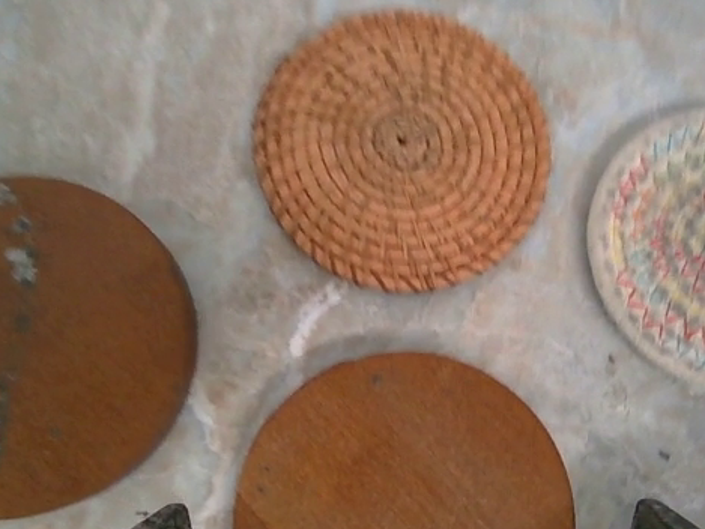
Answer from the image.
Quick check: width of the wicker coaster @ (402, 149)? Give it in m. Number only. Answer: 0.107
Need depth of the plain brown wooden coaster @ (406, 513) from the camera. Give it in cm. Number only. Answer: 18.7
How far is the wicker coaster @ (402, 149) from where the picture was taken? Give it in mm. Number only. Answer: 212
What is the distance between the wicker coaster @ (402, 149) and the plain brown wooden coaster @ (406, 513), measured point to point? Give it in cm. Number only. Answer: 12.5
